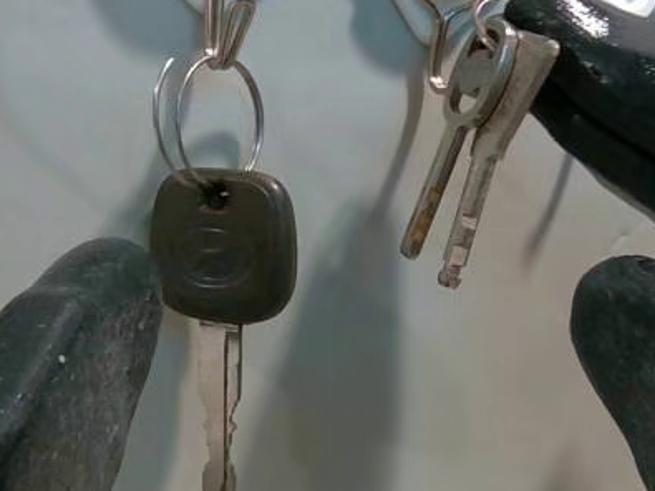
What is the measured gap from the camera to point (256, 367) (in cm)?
17.0

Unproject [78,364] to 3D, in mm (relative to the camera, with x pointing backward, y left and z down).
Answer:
(-70, 26, 12)

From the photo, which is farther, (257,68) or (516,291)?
(516,291)

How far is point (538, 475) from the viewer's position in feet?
0.720

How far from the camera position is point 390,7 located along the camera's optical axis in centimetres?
16.9

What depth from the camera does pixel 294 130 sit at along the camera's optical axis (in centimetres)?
16.2

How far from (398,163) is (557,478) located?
0.400 feet

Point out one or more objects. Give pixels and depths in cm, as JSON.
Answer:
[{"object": "black-headed car key", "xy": [221, 247], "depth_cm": 14.2}]

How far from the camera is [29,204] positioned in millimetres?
134

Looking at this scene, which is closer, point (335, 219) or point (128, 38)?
point (128, 38)

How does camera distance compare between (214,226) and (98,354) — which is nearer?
(98,354)

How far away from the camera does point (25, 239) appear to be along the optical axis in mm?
135

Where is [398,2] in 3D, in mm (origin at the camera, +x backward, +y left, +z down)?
(-168, -18, -61)

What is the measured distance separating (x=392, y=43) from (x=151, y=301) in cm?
10.4

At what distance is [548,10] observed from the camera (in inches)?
5.51

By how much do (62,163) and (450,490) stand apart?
0.144 metres

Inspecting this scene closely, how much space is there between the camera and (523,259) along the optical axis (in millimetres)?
204

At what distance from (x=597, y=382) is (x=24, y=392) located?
0.250ft
